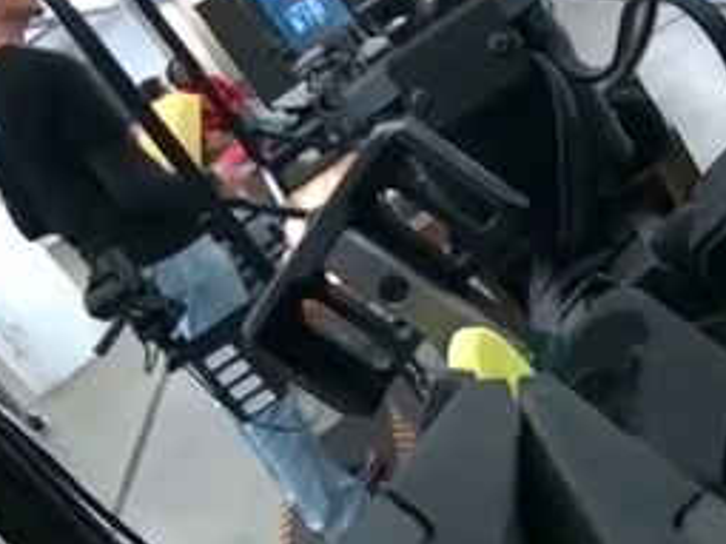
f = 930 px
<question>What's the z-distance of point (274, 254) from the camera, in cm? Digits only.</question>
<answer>214.6</answer>
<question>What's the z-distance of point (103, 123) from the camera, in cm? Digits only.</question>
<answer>196.1</answer>
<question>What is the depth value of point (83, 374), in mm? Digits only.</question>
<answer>5919</answer>
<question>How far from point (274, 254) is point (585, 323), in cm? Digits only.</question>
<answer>199.4</answer>
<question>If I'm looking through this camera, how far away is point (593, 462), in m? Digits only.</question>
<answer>0.080</answer>
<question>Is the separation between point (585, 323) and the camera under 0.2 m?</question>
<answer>yes</answer>
